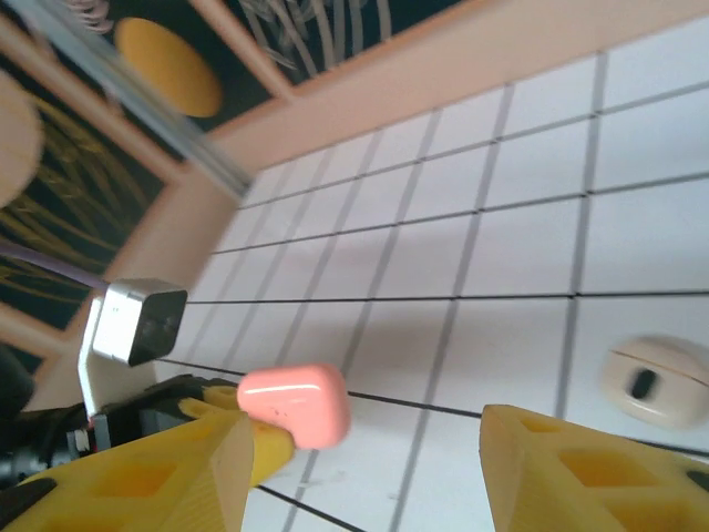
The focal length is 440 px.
Operator: For the point at (635, 156) and the point at (355, 67), whose distance to the camera is larger?
Robot: the point at (355, 67)
Operator: Camera distance of the point at (366, 129)? (Unit: inches)
Robot: 26.5 inches
Operator: Distance between the point at (522, 105) and the point at (146, 509) please
(Unit: inches)
Robot: 20.8 inches
Operator: How much depth separates the point at (146, 509) from the point at (522, 105)? (Unit: inches)
Robot: 16.9 inches
Operator: Is the camera closer to the point at (599, 188) than to the point at (383, 53)? Yes or no?
Robot: yes
Operator: Measure the point at (366, 129) to the point at (383, 53), straight line. (Unit: inches)
Robot: 5.4 inches
